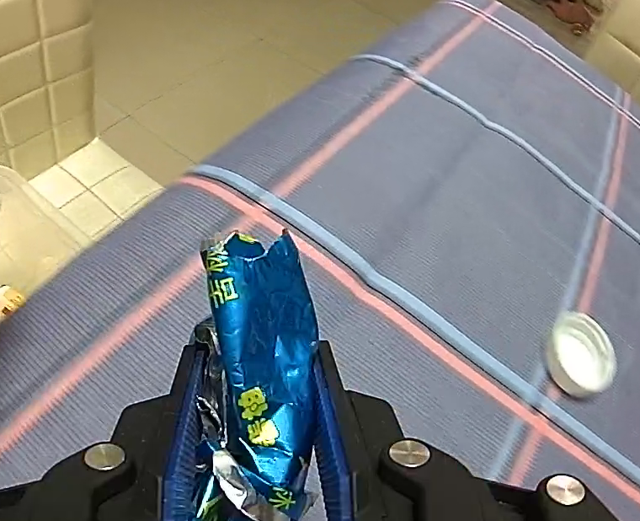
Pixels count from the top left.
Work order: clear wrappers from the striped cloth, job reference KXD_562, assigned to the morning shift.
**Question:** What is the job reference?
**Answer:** The job reference is KXD_562.

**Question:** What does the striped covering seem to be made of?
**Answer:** It seems to be made of woven fabric.

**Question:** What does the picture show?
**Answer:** A black gripper holds a shiny blue wrapper above a grayish-purple cloth with pink and light blue stripes, with a round white lid lying on it.

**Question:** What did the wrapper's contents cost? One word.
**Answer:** Unknown

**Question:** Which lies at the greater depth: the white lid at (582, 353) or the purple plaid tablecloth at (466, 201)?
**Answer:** purple plaid tablecloth

